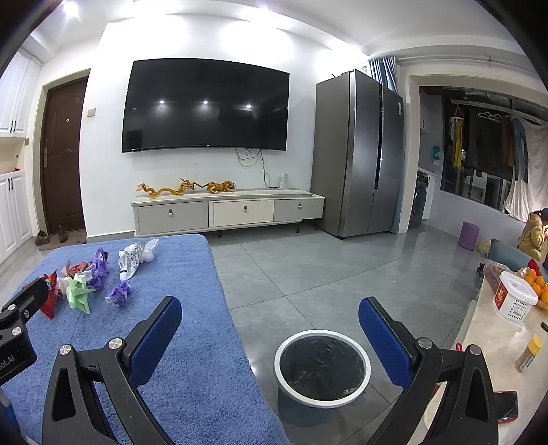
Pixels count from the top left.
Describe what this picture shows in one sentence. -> Two robot grippers frame a bright room with shiny crumpled wrappers on a blue surface, a round bin on a grey tiled floor, a wall-mounted TV above a low cabinet, and a tall grey fridge.
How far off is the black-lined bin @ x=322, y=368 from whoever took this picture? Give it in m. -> Approx. 0.57 metres
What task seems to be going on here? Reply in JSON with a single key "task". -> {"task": "clearing crumpled wrappers into a trash bin"}
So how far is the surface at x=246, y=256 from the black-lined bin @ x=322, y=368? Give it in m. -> Approx. 1.11 metres
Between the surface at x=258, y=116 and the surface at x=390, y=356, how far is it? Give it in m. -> Approx. 2.08 metres
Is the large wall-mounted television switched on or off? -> Switched off
